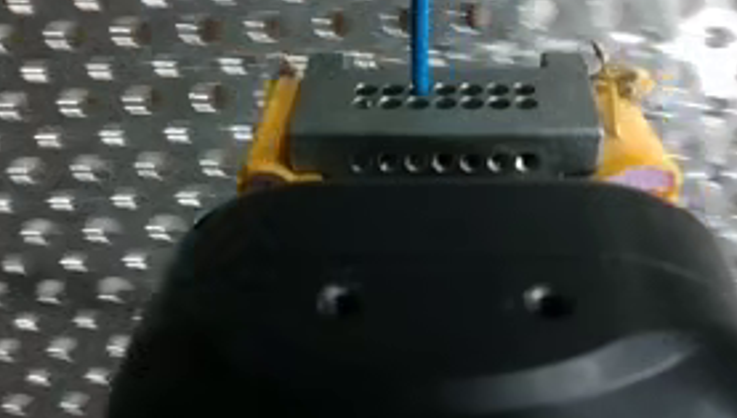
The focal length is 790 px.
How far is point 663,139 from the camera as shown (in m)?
0.236

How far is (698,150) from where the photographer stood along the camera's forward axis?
236mm

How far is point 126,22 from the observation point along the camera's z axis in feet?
0.787

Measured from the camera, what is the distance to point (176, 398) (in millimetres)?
76

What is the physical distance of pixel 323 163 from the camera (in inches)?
4.76

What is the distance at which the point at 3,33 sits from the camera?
24.4 cm

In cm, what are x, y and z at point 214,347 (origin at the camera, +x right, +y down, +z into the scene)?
(-1.4, 1.3, 7.6)

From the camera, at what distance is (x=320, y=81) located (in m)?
0.130

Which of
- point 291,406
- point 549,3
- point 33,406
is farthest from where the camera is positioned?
point 33,406

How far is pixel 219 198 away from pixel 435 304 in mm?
185

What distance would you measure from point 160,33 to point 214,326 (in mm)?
181

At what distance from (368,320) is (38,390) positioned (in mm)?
236

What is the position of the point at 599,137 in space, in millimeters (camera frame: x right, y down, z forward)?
(34, -11, 115)

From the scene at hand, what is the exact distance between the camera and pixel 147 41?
0.791 feet

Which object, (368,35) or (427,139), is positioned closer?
(427,139)

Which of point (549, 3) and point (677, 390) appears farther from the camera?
point (549, 3)

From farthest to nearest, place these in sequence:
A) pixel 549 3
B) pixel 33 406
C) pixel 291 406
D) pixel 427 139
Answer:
pixel 33 406, pixel 549 3, pixel 427 139, pixel 291 406

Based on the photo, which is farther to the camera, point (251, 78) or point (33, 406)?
point (33, 406)

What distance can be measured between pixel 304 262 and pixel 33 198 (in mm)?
201

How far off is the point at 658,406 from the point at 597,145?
2.11 inches

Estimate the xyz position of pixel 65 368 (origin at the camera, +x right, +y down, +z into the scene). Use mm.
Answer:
(-101, 53, 274)

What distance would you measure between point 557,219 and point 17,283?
0.742 ft

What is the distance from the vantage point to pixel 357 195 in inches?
3.62
